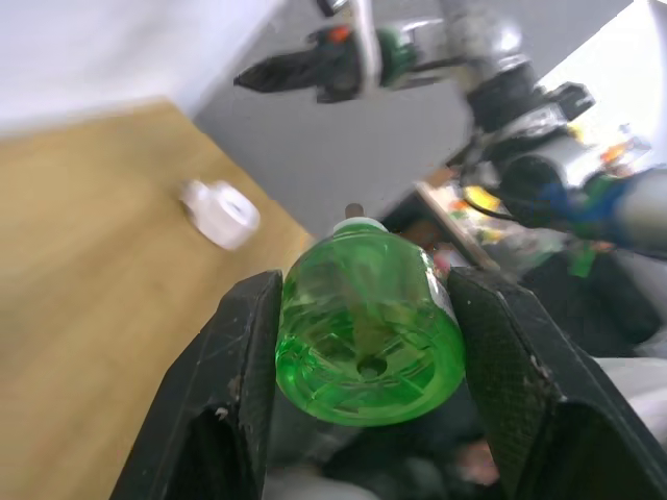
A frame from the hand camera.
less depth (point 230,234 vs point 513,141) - Point 513,141
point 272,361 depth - 8 cm
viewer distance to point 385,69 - 33 cm
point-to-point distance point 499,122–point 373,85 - 10 cm
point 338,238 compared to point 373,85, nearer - Point 338,238
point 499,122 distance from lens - 32 cm
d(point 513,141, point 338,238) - 26 cm
